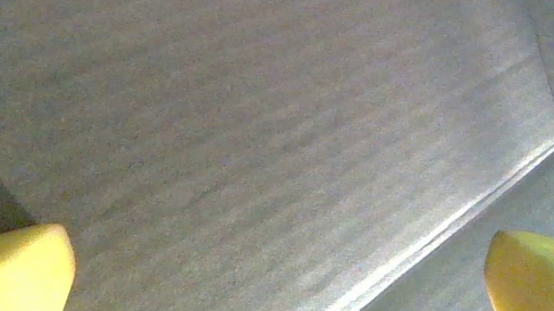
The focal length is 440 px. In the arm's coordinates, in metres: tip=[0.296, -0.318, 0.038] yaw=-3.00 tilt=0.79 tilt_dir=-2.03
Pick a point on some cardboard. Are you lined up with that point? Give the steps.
Cardboard: at (282, 57)
Going straight down, the gripper lands at: (227, 235)
Offset right in the picture ≈ 0.015 m
Offset up in the picture ≈ 0.049 m
Picture right, in the arm's axes = (cos(yaw), sin(yaw)) = (cos(-3.00), sin(-3.00)) = (-0.990, -0.141)
Picture up, in the arm's axes = (-sin(yaw), cos(yaw)) = (0.141, -0.990)
Move = offset right × picture right + offset up × picture up = 0.015 × (-0.990, -0.141) + 0.049 × (0.141, -0.990) = (-0.008, -0.051) m
New position = tip + move = (0.296, -0.318) + (-0.008, -0.051) = (0.288, -0.369) m
Distance to move = √((-0.008)² + (-0.051)²) = 0.052 m
Lined up (within 0.02 m)? 0.052 ≥ 0.02, so no
